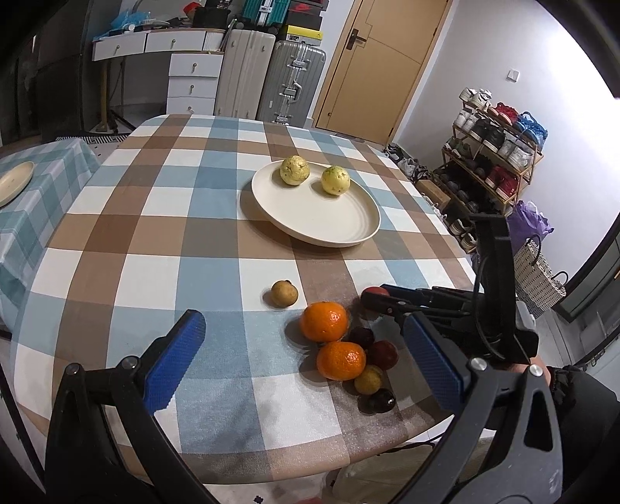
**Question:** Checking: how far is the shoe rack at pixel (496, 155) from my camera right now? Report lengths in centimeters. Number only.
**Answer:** 108.6

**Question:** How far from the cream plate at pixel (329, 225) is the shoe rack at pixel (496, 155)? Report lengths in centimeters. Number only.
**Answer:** 152.4

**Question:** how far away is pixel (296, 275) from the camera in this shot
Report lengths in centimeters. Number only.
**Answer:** 25.5

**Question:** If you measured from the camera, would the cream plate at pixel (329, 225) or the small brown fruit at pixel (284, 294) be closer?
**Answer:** small brown fruit

